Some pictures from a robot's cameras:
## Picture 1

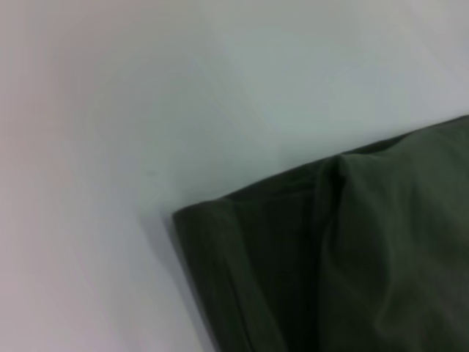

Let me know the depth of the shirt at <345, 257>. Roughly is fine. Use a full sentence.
The distance from the camera to the shirt at <345, 257> comes out to 21 cm.
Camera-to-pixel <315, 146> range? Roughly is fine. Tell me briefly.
Pixel <315, 146> lies at roughly 28 cm from the camera.
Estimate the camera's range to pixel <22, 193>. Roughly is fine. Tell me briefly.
The z-distance from the camera to pixel <22, 193> is 18 cm.
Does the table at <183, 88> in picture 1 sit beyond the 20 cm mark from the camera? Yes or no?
Yes
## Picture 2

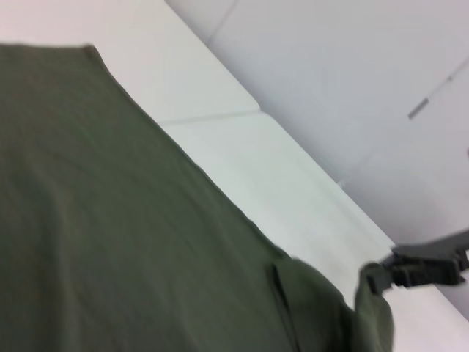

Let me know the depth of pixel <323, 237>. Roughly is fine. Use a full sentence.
The distance from the camera to pixel <323, 237> comes out to 65 cm.
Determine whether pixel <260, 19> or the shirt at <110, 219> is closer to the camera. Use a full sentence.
Of pixel <260, 19> and the shirt at <110, 219>, the lower depth value goes to the shirt at <110, 219>.
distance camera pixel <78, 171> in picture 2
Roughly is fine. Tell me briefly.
The depth of pixel <78, 171> in picture 2 is 43 cm.
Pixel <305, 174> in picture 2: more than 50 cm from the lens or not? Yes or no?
Yes
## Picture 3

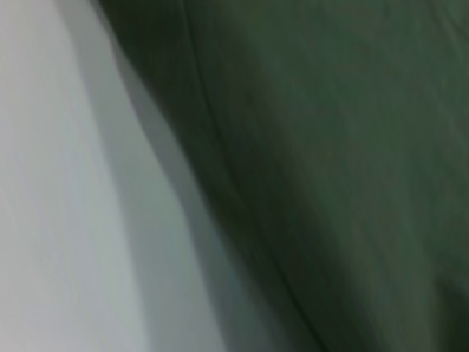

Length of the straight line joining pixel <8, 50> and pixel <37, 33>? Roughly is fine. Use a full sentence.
The actual distance between pixel <8, 50> and pixel <37, 33> is close to 1 cm.
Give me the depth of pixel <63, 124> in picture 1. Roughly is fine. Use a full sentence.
In camera coordinates, pixel <63, 124> in picture 1 has a depth of 21 cm.
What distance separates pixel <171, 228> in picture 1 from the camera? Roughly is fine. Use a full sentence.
Measured from the camera, pixel <171, 228> in picture 1 is 21 cm away.
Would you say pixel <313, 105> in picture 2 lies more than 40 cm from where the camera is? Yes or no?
Yes
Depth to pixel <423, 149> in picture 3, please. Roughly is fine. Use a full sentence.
Judging by eye, pixel <423, 149> in picture 3 is 24 cm from the camera.
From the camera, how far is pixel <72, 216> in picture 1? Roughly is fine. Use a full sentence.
The distance from the camera to pixel <72, 216> in picture 1 is 19 cm.
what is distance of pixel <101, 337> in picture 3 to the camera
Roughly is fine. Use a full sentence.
Judging by eye, pixel <101, 337> in picture 3 is 16 cm from the camera.
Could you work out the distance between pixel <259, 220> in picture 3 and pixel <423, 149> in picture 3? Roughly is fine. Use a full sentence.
In the real scene, pixel <259, 220> in picture 3 and pixel <423, 149> in picture 3 are separated by 8 cm, point to point.
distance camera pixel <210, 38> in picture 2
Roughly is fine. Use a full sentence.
The camera sees pixel <210, 38> in picture 2 at a depth of 94 cm.
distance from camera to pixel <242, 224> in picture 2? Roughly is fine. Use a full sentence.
The distance from the camera to pixel <242, 224> in picture 2 is 51 cm.
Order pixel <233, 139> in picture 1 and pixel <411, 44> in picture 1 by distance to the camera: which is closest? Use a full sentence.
Weighing pixel <233, 139> in picture 1 against pixel <411, 44> in picture 1 for camera distance, the nearer is pixel <233, 139> in picture 1.
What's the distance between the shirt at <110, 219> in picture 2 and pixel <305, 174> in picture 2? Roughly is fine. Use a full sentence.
The distance from the shirt at <110, 219> in picture 2 to pixel <305, 174> in picture 2 is 43 cm.
